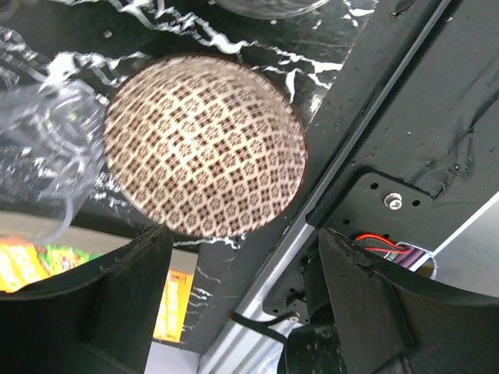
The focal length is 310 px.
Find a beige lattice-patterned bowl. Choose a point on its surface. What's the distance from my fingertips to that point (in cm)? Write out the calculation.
Where the fingertips would meet: pixel (246, 229), depth ≈ 14.9 cm
Beige lattice-patterned bowl: pixel (205, 143), depth ≈ 22.3 cm
Forward = object depth - fingertip depth = 22.3 - 14.9 = 7.4 cm
Right of the fingertips ≈ -3.1 cm
Down from the fingertips ≈ -5.3 cm
Straight-line distance = √(forward² + right² + down²) = √(7.4² + (-3.1)² + (-5.3)²) = 9.6 cm
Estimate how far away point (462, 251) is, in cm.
28.0
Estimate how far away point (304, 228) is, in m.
0.280
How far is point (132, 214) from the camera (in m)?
0.278
